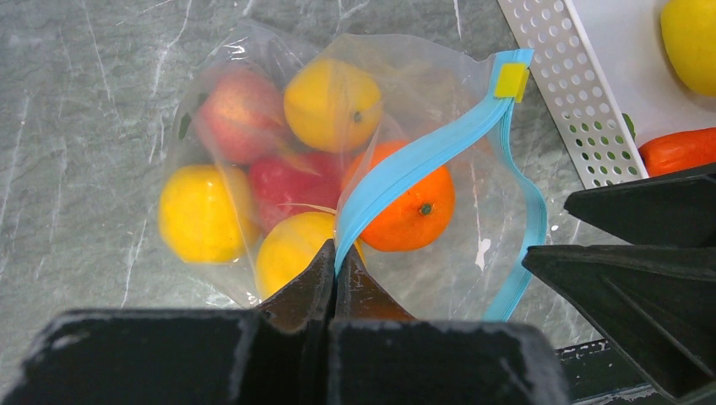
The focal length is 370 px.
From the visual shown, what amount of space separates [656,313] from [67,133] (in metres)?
0.404

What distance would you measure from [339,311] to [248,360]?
51mm

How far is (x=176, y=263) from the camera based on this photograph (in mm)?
320

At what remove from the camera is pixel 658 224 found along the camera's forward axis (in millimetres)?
190

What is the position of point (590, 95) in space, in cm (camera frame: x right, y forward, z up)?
(19.3, 29.7, 9.0)

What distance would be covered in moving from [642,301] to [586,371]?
318 millimetres

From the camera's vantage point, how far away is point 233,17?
30.8cm

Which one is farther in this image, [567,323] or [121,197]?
[567,323]

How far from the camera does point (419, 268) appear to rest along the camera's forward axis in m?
0.356

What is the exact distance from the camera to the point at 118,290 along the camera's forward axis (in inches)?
12.37

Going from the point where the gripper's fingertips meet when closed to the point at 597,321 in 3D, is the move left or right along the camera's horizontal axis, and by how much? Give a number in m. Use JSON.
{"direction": "right", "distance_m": 0.116}

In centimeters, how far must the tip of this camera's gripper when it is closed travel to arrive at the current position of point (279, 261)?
8.7

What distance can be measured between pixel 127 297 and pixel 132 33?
0.735 ft

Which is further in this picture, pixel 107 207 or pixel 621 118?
pixel 107 207

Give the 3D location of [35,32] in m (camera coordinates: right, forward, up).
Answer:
(-0.255, 0.286, 0.137)

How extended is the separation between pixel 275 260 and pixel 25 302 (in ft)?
0.808

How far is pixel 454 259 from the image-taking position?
361 mm

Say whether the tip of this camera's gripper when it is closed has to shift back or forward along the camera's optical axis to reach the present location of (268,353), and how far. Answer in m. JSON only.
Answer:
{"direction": "back", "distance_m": 0.110}

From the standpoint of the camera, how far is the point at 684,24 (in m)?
0.342

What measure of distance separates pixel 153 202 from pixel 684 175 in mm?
362

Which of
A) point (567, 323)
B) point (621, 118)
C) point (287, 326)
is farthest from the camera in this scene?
point (567, 323)

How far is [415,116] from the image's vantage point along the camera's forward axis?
1.118 ft

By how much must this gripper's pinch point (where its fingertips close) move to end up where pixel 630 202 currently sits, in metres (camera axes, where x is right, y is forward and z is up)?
(0.152, 0.044, 0.019)

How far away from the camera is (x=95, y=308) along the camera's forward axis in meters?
0.312

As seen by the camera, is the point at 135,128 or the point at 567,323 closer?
the point at 135,128

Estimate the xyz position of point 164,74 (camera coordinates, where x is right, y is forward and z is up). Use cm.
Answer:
(-16.2, 30.4, 11.0)

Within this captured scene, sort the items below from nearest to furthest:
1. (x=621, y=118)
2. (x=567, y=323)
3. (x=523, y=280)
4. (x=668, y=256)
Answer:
(x=668, y=256) → (x=523, y=280) → (x=621, y=118) → (x=567, y=323)
